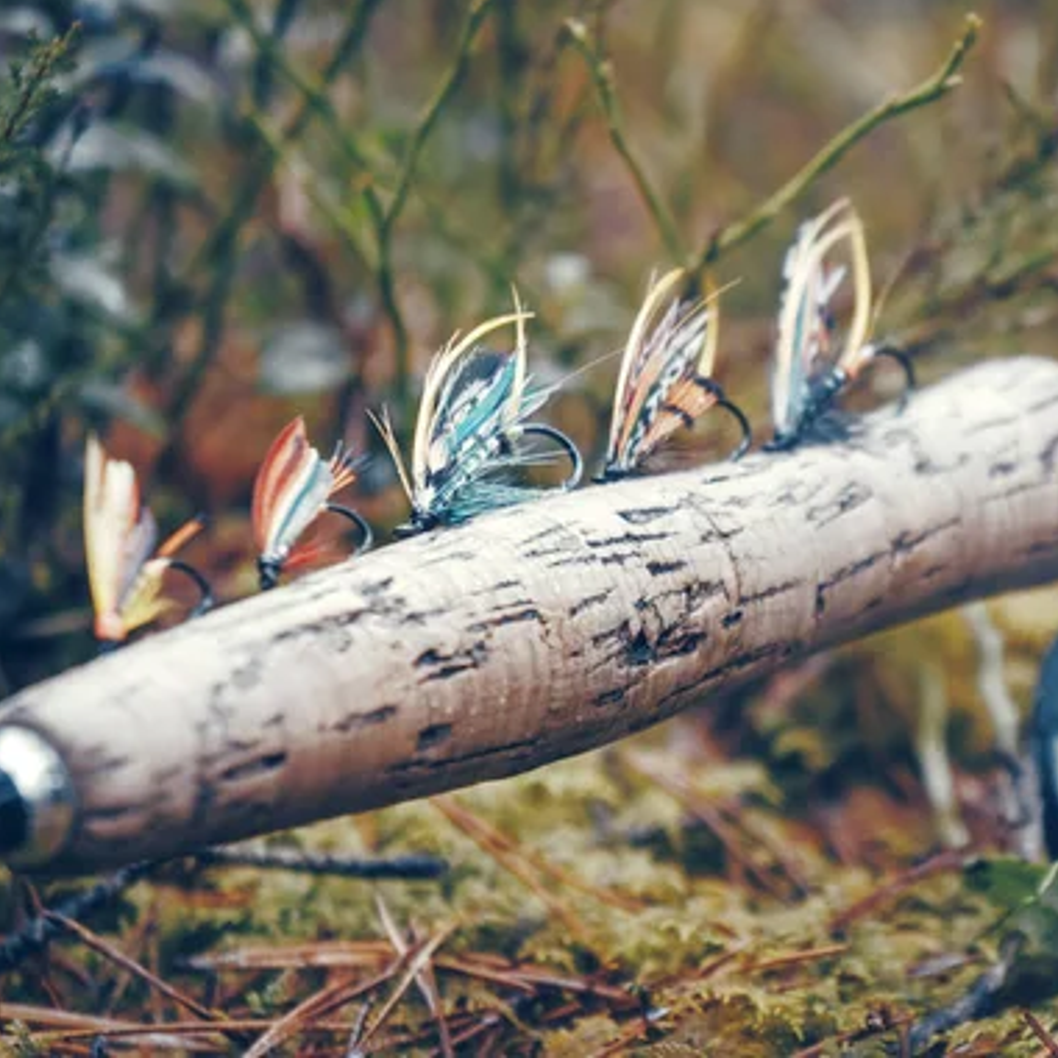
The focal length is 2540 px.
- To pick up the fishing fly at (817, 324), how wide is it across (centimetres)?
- 1.8 centimetres
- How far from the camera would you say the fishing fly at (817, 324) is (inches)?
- 13.6 inches
